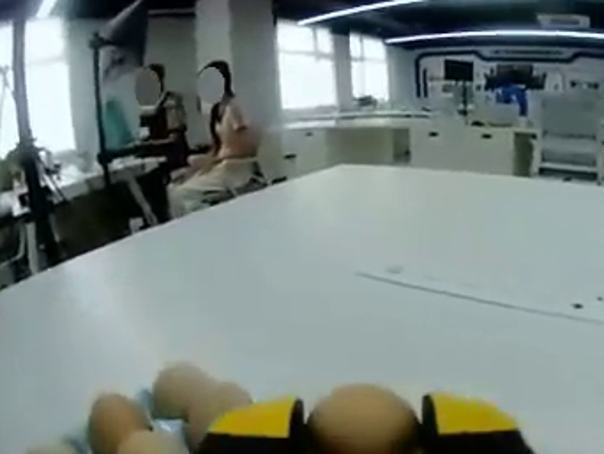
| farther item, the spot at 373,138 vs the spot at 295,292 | spot at 373,138 |
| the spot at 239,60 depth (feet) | 13 |
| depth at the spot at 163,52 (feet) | 14 |
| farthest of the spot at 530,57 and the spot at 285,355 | spot at 530,57 |
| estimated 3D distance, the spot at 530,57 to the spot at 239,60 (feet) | 16 |
